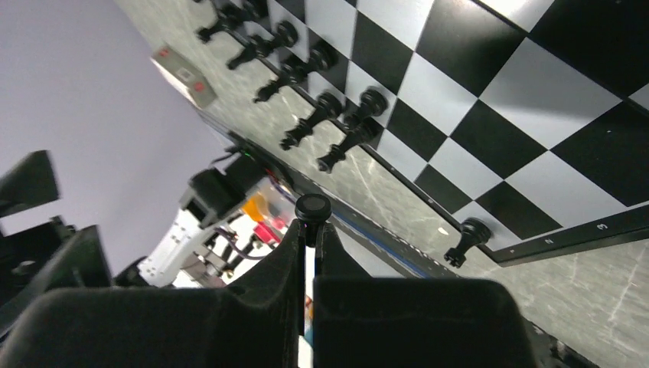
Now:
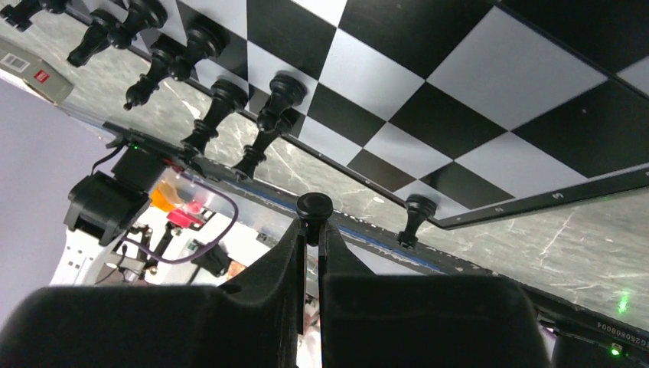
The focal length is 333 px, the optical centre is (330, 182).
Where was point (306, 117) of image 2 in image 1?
[385, 130]
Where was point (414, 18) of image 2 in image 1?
[469, 45]
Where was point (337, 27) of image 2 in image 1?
[413, 51]
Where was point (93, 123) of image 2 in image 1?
[220, 130]
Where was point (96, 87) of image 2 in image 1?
[232, 99]
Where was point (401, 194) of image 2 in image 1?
[459, 217]
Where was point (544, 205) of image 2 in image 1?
[592, 238]
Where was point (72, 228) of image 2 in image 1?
[183, 208]
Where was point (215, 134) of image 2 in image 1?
[311, 133]
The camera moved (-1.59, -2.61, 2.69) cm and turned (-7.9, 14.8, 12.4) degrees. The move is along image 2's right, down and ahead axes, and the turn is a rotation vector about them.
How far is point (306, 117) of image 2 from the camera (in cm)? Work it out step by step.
Same point in image 1: (385, 130)
Lens distortion: small
Corrected for the turn = (385, 130) rotated by (7.9, -14.8, -12.4) degrees = (281, 80)
Shift in y = 80 - 117 = -37 px
Pixels from centre = 80 - 182 = -102 px
Depth = (focal length * move down - pixels from centre * move ahead) / shift = (333 * (-2.61) - (-102) * 2.69) / (-37) = (-869.13 - (-274.38)) / (-37) = -594.75 / (-37) = 16.1 cm
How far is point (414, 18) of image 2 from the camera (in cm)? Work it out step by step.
Same point in image 1: (469, 45)
Lens distortion: small
Corrected for the turn = (469, 45) rotated by (7.9, -14.8, -12.4) degrees = (346, -20)
Shift in x = 346 - 414 = -68 px
Pixels from centre = 346 - 330 = 16 px
Depth = (focal length * move right - pixels from centre * move ahead) / shift = (333 * (-1.59) - 16 * 2.69) / (-68) = (-529.47 - 43.04) / (-68) = -572.51 / (-68) = 8.4 cm
